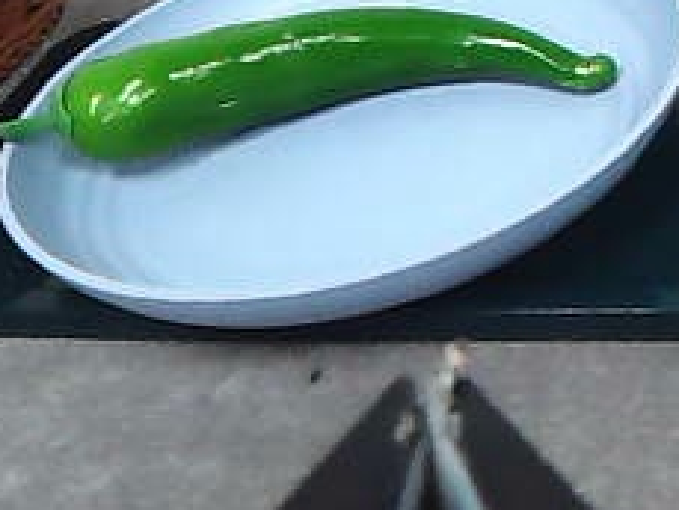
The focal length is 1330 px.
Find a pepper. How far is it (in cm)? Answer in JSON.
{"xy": [173, 96], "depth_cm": 38.5}
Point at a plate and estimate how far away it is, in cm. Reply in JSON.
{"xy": [369, 203], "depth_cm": 36.5}
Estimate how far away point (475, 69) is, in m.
0.397
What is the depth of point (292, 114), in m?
0.407
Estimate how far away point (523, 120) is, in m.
0.381
